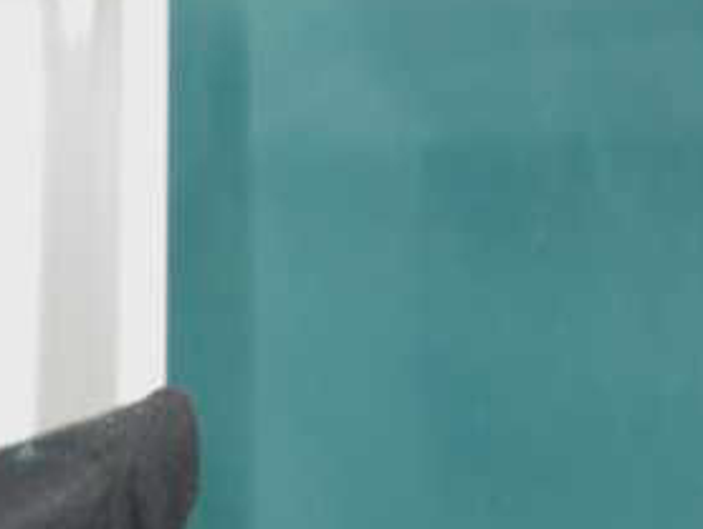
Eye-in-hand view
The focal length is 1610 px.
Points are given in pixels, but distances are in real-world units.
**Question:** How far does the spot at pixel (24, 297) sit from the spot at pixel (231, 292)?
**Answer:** 5.3 cm

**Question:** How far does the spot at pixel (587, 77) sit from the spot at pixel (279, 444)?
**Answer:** 12.3 cm

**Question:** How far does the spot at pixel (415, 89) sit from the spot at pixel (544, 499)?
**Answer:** 11.3 cm

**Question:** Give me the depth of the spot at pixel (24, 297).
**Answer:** 41.4 cm

